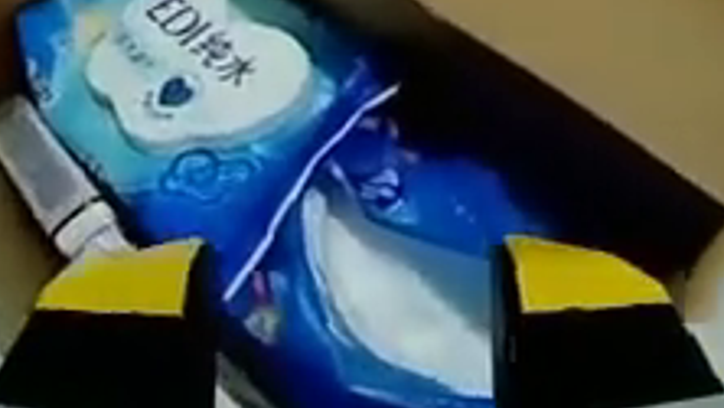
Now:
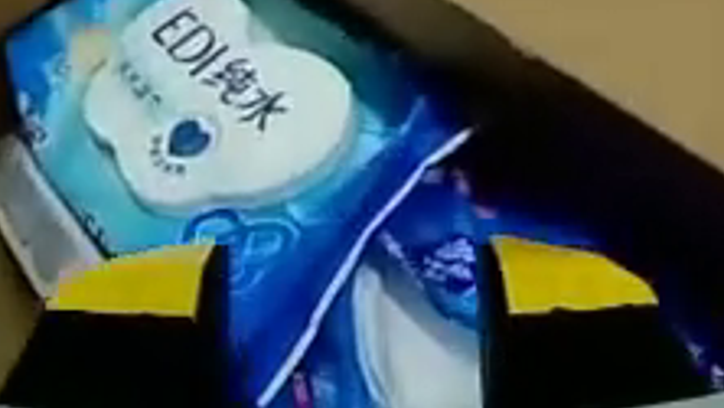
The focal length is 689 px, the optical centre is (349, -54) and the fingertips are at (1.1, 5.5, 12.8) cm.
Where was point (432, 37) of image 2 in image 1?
[375, 17]
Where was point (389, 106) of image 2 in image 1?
[338, 69]
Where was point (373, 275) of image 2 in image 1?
[319, 196]
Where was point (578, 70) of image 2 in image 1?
[494, 42]
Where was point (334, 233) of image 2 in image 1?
[288, 165]
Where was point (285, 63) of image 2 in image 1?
[256, 36]
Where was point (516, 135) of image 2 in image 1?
[434, 88]
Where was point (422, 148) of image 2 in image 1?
[360, 98]
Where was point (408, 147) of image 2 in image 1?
[350, 98]
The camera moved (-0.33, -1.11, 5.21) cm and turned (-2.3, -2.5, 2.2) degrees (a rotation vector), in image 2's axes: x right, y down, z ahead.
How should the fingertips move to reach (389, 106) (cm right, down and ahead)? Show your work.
Same point in image 1: (338, 69)
Lens distortion: small
With the camera's turn undone = (338, 69) rotated by (2.3, 2.5, -2.2) degrees = (372, 40)
Shift in y = 40 - 106 = -66 px
Pixels from centre = 40 - (-54) = 94 px
Depth = (focal length * move down - pixels from centre * move ahead) / shift = (689 * (-1.11) - 94 * 5.21) / (-66) = (-764.79 - 489.74) / (-66) = -1254.53 / (-66) = 19.0 cm
Right of the camera = (x - centre x) * depth / focal length = (389 - 349) * 19.0 / 689 = 1.1 cm
Down from the camera = (y - centre y) * depth / focal length = (106 - (-54)) * 19.0 / 689 = 4.4 cm
From the fingertips = (right, down, depth) - fingertips = (1.1, 4.4, 19.0) - (1.1, 5.5, 12.8) = (0.0, -1.1, 6.2) cm
Between the fingers? no
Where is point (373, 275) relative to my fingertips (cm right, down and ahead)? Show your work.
Same point in image 1: (319, 196)
Lens distortion: too large to triangulate
Depth: about 15.3 cm
Right of the camera: about 0.6 cm
Down from the camera: about 8.0 cm
From the fingertips = (right, down, depth) - fingertips = (0.6, 8.0, 15.3) - (1.1, 5.5, 12.8) = (-0.5, 2.5, 2.5) cm
Between the fingers? no
